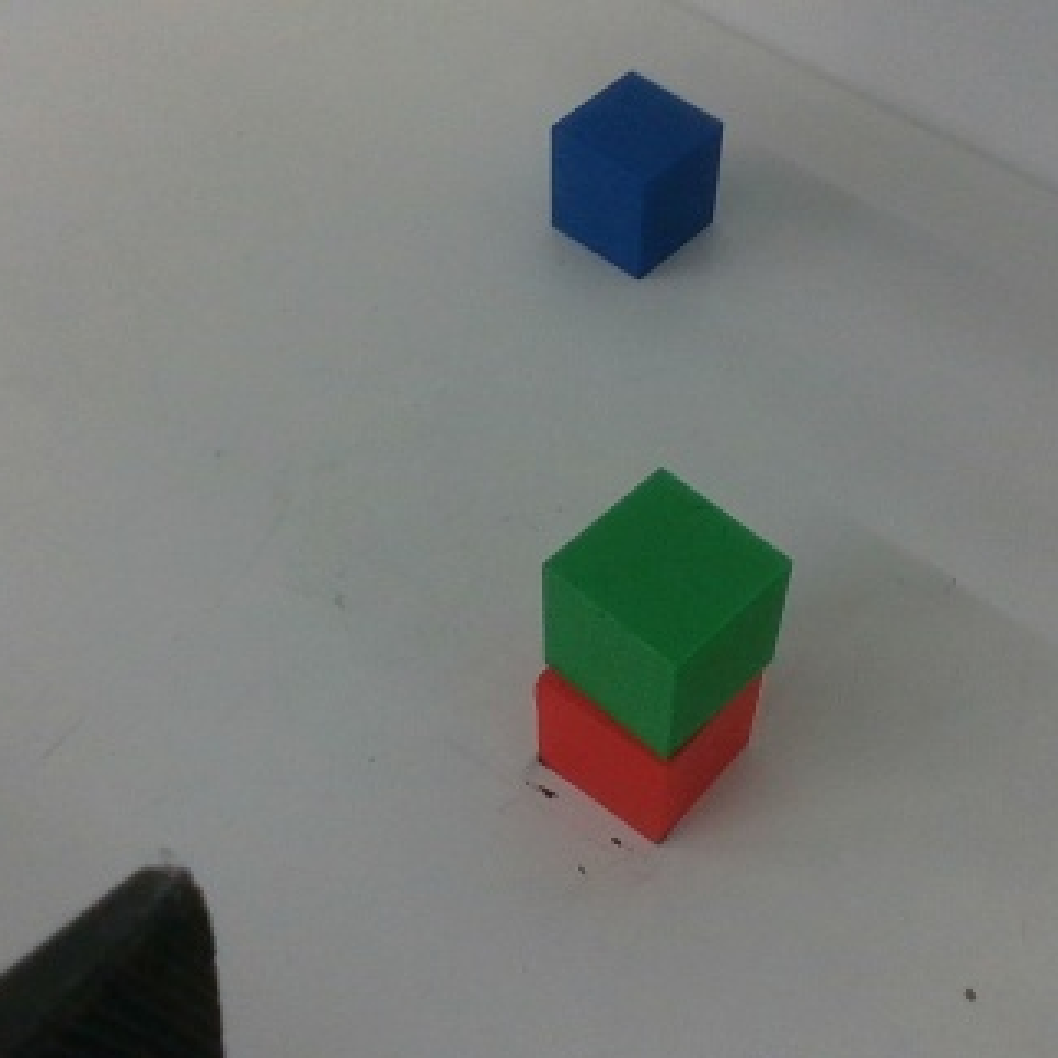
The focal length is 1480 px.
Width-wise, the blue cube at <635, 142> comes in at 8 centimetres.
The span of the green cube at <665, 586> from edge to edge is 7 centimetres.
The segment joining the green cube at <665, 586> and the blue cube at <635, 142> has a length of 28 centimetres.
Comparing the green cube at <665, 586> with the blue cube at <635, 142>, the nearer to the camera is the green cube.
